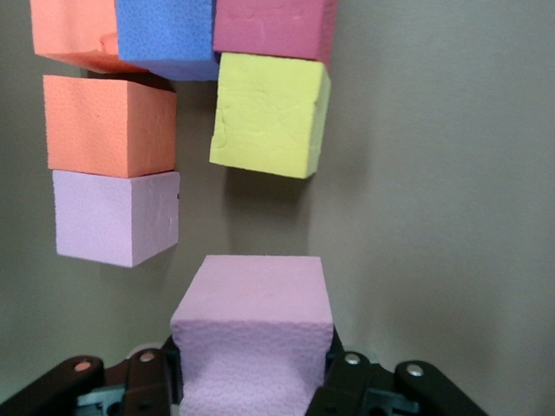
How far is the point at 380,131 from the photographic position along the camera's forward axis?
0.229 meters

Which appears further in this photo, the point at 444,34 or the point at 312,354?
the point at 444,34

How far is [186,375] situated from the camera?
12.9 cm

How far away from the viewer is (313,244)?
0.834ft

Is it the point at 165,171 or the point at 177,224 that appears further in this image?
the point at 177,224

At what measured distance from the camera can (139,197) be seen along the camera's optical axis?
0.709ft

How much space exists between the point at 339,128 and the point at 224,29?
3.87 inches

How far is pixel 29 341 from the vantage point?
33.3 cm

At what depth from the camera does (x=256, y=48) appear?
0.178 metres

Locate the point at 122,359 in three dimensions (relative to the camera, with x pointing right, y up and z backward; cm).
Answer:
(-14.7, -13.8, -31.2)

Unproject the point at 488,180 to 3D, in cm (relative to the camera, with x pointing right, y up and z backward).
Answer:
(13.8, 2.1, -22.1)

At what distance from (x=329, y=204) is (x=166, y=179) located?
120 millimetres

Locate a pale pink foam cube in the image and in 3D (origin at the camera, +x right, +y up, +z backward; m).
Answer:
(251, 325), at (-0.010, -0.042, -0.123)

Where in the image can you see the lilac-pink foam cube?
[116, 216]

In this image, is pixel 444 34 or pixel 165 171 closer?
pixel 444 34

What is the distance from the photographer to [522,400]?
243 millimetres

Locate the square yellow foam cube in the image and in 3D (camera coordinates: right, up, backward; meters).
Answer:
[270, 113], at (-0.006, 0.053, -0.183)

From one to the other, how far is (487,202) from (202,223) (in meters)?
0.207

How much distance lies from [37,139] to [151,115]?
0.457 feet

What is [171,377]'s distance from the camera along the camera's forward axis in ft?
0.395
